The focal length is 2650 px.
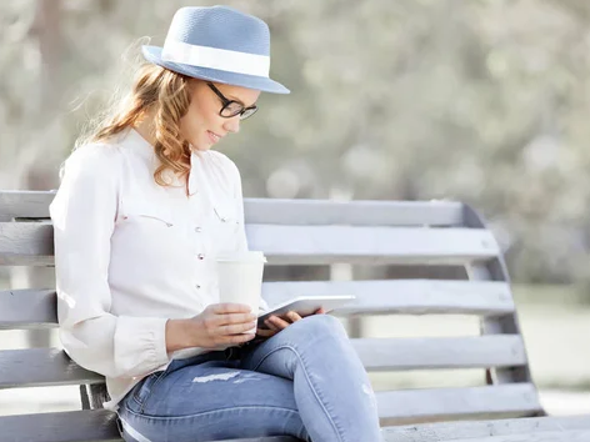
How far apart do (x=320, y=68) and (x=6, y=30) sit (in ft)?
10.9

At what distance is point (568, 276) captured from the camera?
150 ft

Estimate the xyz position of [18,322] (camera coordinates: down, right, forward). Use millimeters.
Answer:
(259, -703, 6718)

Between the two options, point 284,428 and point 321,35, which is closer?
point 284,428

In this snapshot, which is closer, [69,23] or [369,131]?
[69,23]

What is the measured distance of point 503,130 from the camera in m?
26.4

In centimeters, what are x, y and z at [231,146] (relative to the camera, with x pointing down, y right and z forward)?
(-71, -60, 2529)

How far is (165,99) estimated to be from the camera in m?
6.50

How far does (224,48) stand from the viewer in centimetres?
643

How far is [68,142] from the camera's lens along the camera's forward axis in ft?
70.2

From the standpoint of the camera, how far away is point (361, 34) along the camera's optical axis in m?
21.2

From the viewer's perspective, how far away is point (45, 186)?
21.4 meters

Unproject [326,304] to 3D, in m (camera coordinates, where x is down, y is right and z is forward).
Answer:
(0.20, 0.08, 6.32)

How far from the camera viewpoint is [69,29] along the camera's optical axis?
1920cm

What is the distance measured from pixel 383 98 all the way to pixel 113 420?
16.0 metres

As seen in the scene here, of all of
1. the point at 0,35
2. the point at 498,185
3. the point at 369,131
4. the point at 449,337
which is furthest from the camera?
the point at 498,185

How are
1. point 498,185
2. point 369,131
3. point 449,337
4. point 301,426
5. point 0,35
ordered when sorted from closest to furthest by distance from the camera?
point 301,426
point 449,337
point 0,35
point 369,131
point 498,185

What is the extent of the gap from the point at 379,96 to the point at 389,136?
100cm

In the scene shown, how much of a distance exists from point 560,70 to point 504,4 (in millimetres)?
2290

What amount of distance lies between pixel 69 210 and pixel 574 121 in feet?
67.2

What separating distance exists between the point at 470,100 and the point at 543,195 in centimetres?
1240

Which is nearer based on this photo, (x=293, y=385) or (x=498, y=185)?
(x=293, y=385)

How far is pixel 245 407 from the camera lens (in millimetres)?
6095
